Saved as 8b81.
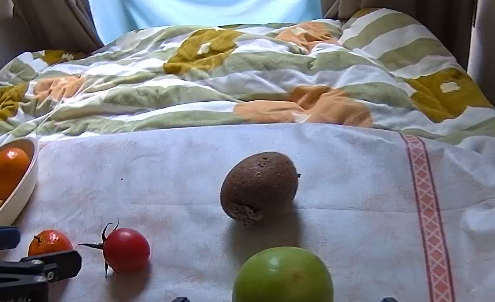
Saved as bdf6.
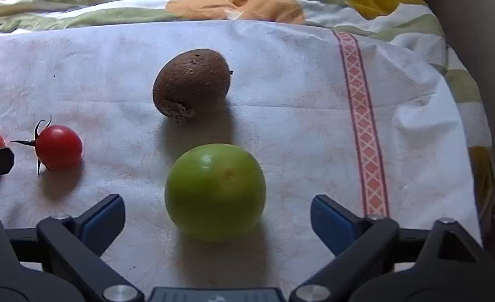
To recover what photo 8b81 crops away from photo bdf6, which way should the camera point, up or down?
down
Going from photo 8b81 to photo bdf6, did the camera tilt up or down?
down
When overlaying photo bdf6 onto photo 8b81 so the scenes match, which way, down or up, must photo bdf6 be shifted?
down
